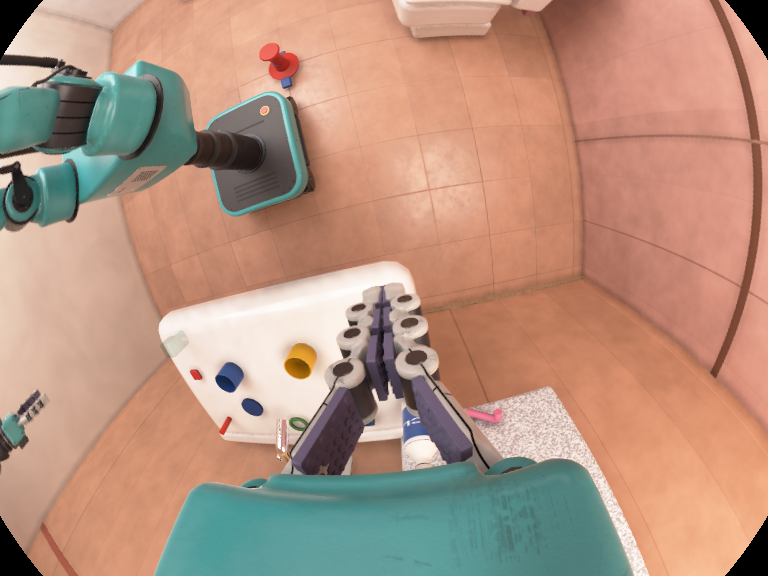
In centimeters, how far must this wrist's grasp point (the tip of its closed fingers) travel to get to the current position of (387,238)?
131.2

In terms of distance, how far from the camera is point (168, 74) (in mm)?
313

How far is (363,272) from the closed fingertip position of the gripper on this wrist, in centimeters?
43.5

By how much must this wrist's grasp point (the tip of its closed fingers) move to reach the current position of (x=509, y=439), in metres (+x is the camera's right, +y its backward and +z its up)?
(0.344, -0.455, -0.403)

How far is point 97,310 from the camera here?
41.58 inches

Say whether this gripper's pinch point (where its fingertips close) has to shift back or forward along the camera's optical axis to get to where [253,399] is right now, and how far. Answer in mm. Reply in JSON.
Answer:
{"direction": "forward", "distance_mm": 538}

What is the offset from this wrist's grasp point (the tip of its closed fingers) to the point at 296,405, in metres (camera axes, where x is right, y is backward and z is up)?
(-0.250, -0.538, -0.319)

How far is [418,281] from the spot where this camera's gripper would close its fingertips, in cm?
138.8

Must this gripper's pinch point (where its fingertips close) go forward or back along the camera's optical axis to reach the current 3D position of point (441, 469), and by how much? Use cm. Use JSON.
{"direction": "back", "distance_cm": 10.7}

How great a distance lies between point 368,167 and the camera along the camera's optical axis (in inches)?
50.66

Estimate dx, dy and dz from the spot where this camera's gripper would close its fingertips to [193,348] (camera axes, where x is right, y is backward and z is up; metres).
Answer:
(-0.549, -0.477, -0.159)

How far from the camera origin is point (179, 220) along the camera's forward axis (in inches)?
54.28

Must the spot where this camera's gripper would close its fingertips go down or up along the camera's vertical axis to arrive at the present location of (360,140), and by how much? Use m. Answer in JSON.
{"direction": "up", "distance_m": 0.768}

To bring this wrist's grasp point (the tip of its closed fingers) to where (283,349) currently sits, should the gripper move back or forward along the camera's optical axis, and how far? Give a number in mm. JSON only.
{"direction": "forward", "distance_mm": 462}

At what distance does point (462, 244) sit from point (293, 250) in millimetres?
949

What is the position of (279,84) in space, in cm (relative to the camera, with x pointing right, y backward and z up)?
(-56.8, -109.3, 110.7)

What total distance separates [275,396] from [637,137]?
1753 millimetres

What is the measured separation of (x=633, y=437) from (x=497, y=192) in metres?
1.299

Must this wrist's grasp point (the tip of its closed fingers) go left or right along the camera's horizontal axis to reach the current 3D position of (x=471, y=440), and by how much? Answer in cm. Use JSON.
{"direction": "right", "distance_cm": 2.1}

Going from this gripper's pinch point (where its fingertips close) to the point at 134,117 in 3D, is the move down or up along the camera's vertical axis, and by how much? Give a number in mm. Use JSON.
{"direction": "up", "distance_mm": 286}
